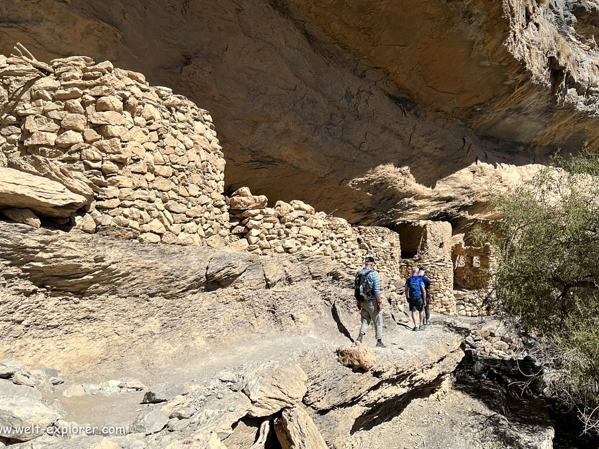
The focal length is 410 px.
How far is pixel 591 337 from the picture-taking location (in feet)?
16.9

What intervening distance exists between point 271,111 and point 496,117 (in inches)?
236

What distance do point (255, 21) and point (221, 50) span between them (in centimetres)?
82

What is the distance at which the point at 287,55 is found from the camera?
7.45 metres

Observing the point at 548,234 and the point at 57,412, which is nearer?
the point at 57,412

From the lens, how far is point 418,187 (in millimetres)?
9766

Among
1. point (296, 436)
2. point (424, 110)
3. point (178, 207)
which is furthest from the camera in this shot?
point (424, 110)

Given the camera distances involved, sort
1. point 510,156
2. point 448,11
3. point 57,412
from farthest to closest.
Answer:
point 510,156, point 448,11, point 57,412

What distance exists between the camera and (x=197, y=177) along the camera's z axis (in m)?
4.53

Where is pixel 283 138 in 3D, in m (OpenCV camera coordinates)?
(-0.29, -1.57, 7.64)

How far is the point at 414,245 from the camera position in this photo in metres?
11.2

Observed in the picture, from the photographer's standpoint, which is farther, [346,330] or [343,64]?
[343,64]

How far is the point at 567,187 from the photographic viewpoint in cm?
679

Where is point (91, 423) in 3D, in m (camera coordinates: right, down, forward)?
(-1.25, 1.20, 2.52)

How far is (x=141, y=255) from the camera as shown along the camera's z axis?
3.67 meters

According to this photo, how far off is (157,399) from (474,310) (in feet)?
33.6

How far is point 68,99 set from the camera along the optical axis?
3.67 meters

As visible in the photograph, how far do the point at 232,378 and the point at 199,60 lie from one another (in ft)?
16.4

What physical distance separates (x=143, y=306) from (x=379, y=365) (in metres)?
2.66

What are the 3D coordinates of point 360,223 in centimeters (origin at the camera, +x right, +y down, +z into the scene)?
(152, -2, 1024)

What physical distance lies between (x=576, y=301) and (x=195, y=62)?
6629 millimetres

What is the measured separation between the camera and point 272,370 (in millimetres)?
3695

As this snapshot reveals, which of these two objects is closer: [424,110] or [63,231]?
[63,231]
